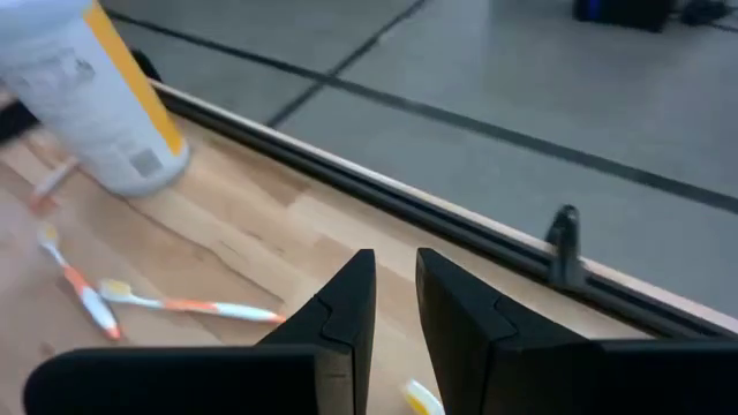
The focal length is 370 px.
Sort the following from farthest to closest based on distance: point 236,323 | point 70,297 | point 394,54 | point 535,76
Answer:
point 394,54, point 535,76, point 70,297, point 236,323

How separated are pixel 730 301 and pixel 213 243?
1.47 metres

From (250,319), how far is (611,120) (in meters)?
1.84

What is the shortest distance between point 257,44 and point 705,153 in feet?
7.84

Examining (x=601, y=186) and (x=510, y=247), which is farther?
(x=601, y=186)

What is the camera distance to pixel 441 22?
235.8cm

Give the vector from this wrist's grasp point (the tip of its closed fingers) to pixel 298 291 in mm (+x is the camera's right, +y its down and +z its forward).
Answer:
(-73, 60, 230)

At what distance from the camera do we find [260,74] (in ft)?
7.13

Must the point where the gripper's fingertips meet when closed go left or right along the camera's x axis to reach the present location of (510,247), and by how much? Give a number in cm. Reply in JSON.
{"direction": "right", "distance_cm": 11.6}

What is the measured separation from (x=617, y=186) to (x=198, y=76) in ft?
7.29

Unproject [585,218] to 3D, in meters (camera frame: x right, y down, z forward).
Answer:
(0.789, 0.053, 1.350)

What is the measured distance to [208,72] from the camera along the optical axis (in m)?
2.24

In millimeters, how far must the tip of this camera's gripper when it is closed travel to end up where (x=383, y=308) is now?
224

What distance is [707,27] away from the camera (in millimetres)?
2018

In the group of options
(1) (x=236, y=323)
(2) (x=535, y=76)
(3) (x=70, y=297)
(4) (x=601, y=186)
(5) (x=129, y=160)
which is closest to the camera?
(1) (x=236, y=323)

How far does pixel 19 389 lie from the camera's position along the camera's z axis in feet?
1.01

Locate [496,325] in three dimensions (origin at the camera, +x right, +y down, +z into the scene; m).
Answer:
(0.022, 0.021, 0.064)

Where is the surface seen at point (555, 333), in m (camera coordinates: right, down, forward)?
(0.031, 0.021, 0.061)

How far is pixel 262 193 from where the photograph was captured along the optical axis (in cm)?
42.1

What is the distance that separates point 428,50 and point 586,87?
0.86 meters

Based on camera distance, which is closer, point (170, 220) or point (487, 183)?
point (170, 220)

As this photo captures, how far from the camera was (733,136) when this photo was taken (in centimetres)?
151.7

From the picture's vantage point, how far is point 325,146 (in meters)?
1.71

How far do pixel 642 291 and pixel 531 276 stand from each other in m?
0.08

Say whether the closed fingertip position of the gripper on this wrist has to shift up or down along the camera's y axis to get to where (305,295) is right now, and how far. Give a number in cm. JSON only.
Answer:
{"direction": "down", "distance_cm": 6.4}

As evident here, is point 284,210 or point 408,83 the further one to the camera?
point 408,83

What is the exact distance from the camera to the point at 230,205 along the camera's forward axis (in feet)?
1.36
